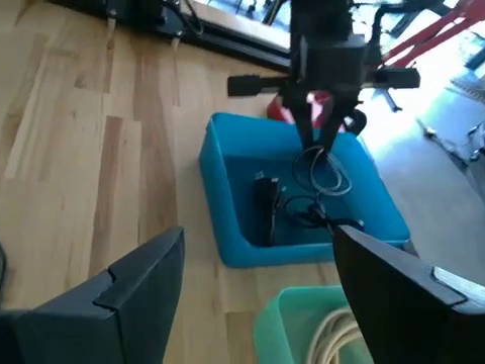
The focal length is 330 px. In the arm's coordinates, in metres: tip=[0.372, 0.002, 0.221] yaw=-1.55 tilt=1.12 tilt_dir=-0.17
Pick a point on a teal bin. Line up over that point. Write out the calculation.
Teal bin: pixel (293, 313)
Where the gripper would land: below the picture
Offset right in the picture: about 0.151 m
Offset up in the picture: about 0.074 m
Picture right, in the arm's axes = (cos(yaw), sin(yaw)) = (cos(-1.55), sin(-1.55)) = (0.021, -1.000)
Picture up, in the arm's axes = (-sin(yaw), cos(yaw)) = (1.000, 0.021)
Move = offset right * picture right + offset up * picture up = 0.151 * (0.021, -1.000) + 0.074 * (1.000, 0.021) = (0.077, -0.149) m
New position = tip + move = (0.372, 0.002) + (0.077, -0.149) = (0.449, -0.147) m
Distance to move = sqrt(0.077^2 + (-0.149)^2) = 0.168 m
Lined up before moving (within 0.02 m)? 0.168 >= 0.02, so no
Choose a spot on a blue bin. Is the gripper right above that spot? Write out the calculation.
Blue bin: pixel (251, 146)
Where the gripper would land: below the picture
Offset right in the picture: about 0.092 m
Offset up in the picture: about 0.294 m
Picture right, in the arm's axes = (cos(yaw), sin(yaw)) = (cos(-1.55), sin(-1.55)) = (0.021, -1.000)
Picture up, in the arm's axes = (-sin(yaw), cos(yaw)) = (1.000, 0.021)
Move = offset right * picture right + offset up * picture up = 0.092 * (0.021, -1.000) + 0.294 * (1.000, 0.021) = (0.296, -0.086) m
New position = tip + move = (0.372, 0.002) + (0.296, -0.086) = (0.668, -0.084) m
Distance to move = sqrt(0.296^2 + (-0.086)^2) = 0.308 m
Lined up (within 0.02 m)? 0.308 >= 0.02, so no
